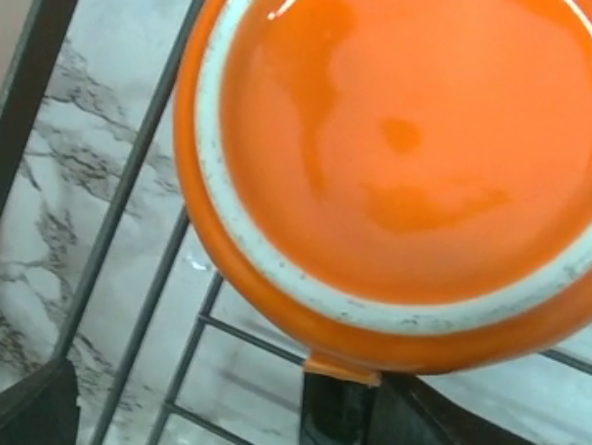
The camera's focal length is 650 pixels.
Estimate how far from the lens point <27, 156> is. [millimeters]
241

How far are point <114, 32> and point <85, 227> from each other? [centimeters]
7.2

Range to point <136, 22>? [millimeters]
237

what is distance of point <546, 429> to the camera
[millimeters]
191

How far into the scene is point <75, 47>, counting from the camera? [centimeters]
24.1

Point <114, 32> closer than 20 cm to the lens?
Nope

